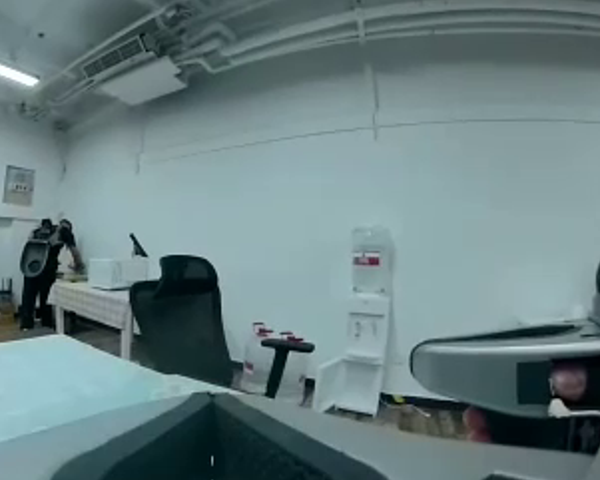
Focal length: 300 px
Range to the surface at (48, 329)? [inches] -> ~103.8 in
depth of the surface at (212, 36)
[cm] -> ~220.2 cm
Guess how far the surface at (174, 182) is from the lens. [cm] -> ~285.4 cm
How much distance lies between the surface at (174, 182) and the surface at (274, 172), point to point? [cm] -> ~108.6 cm
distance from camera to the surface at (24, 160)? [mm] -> ~2872 mm
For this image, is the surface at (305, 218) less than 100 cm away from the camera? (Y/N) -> N
